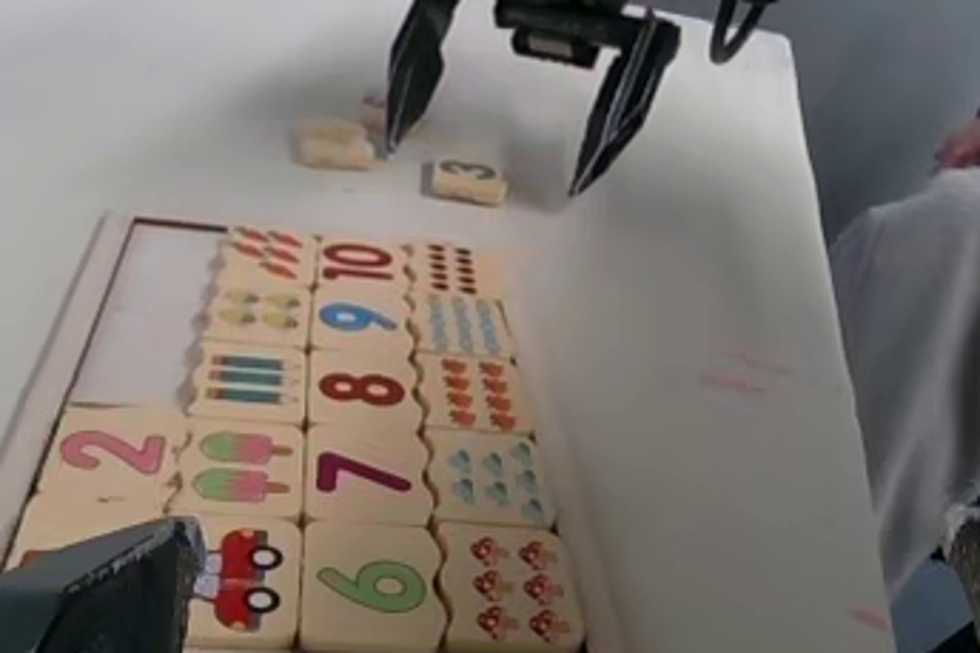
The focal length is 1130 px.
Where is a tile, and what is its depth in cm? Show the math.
Pixel: (368, 574)
Edges: (302, 587), (433, 592)
Span in the image = sqrt((433 - 302)^2 + (592 - 587)^2) = 131 px
True span ≈ 2.6 cm
Depth = focal length * true span / span in the image = 1130 * 2.6 / 131 = 22.4 cm
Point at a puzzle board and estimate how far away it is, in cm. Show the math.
Pixel: (331, 397)
Edges: (3, 445), (576, 488)
Span in the image = sqrt((576 - 3)^2 + (488 - 445)^2) = 575 px
True span ≈ 12.9 cm
Depth = focal length * true span / span in the image = 1130 * 12.9 / 575 = 25.4 cm
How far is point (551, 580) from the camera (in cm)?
23.5
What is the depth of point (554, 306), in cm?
35.0
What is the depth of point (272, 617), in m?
0.209
